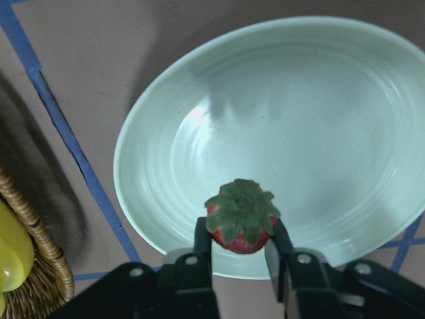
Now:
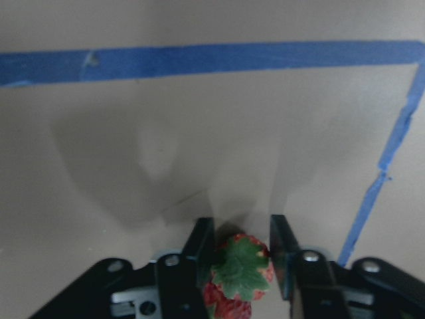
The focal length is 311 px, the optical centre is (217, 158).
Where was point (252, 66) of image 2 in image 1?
out of view
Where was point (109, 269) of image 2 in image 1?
on the gripper
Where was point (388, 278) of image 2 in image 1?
on the gripper
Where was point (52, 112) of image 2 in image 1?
out of view
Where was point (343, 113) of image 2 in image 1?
out of view
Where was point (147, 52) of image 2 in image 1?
out of view
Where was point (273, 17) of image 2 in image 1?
out of view
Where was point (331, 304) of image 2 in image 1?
on the gripper
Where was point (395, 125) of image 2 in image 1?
out of view
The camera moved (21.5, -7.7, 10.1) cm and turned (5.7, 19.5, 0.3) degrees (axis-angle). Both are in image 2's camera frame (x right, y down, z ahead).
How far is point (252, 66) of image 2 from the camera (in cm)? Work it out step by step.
Match in image 1: out of view, so can't triangulate
Estimated depth ≈ 11.1 cm
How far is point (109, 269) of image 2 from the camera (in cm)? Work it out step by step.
Match in image 1: it moves with the camera, so can't triangulate
Estimated depth ≈ 10.4 cm
